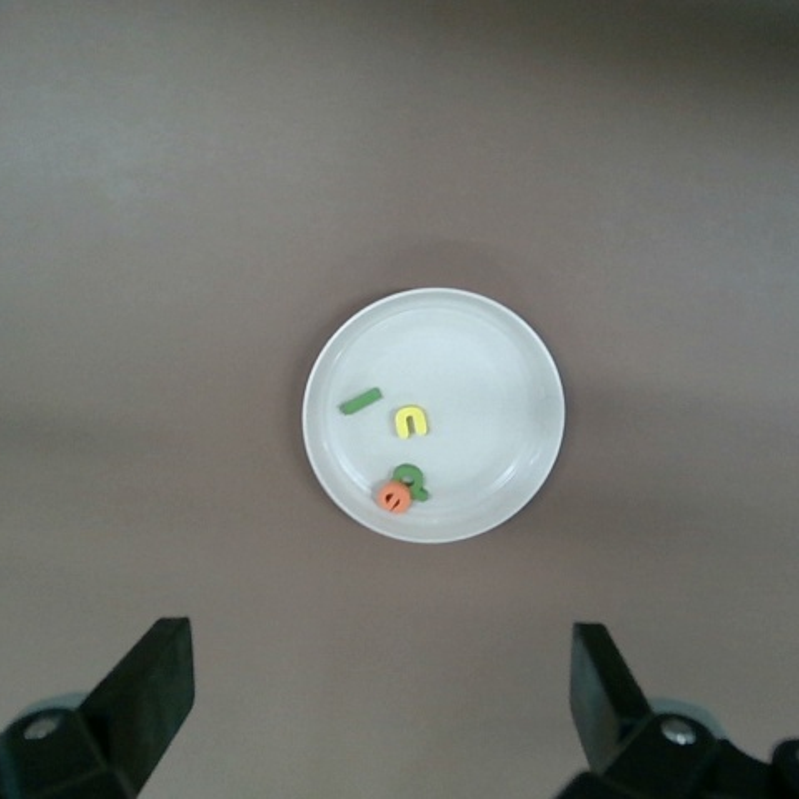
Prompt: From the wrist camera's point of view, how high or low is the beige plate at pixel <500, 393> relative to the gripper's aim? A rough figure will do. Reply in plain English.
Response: Relative to where the jaws point in the wrist view, the beige plate at pixel <500, 393> is 1 in up.

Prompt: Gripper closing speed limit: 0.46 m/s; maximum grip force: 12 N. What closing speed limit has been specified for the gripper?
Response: 0.46 m/s

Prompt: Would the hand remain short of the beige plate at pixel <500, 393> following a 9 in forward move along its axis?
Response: yes

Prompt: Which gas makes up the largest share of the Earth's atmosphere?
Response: Nitrogen makes up the largest share of the Earth's atmosphere.

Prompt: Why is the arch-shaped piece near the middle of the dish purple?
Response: It is yellow, not purple.

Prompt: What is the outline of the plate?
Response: The plate has a round outline.

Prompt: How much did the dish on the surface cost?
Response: The price of the dish cannot be determined from the photo.

